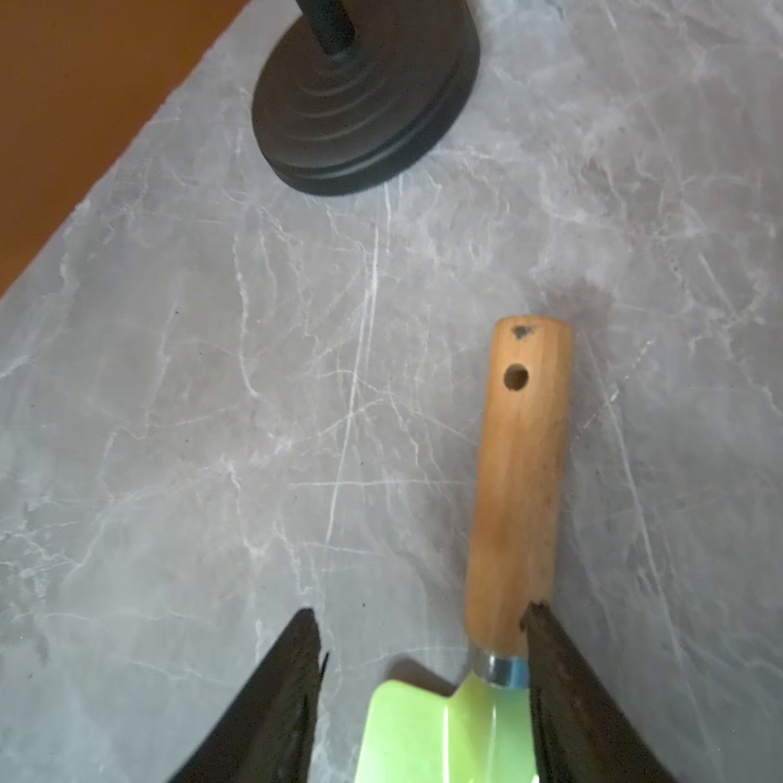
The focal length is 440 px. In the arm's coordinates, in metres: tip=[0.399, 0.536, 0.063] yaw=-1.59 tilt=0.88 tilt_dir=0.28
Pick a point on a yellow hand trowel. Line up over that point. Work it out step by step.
Yellow hand trowel: pixel (434, 738)
Spot straight below the gripper: (456, 620)
Gap right in the image ≈ -0.010 m
Gap up in the image ≈ -0.029 m
Image right, in the arm's axes = (cos(yaw), sin(yaw)) = (cos(-1.59), sin(-1.59)) = (-0.019, -1.000)
Image up, in the arm's axes = (-sin(yaw), cos(yaw)) = (1.000, -0.019)
Move = gap right × image right + gap up × image up = -0.010 × (-0.019, -1.000) + (-0.029) × (1.000, -0.019) = (-0.029, 0.011) m
Target = tip + move = (0.399, 0.536) + (-0.029, 0.011) = (0.370, 0.547) m
Length of the move = √((-0.029)² + 0.011²) = 0.031 m
Lined up already (within 0.02 m)? 0.031 ≥ 0.02, so no
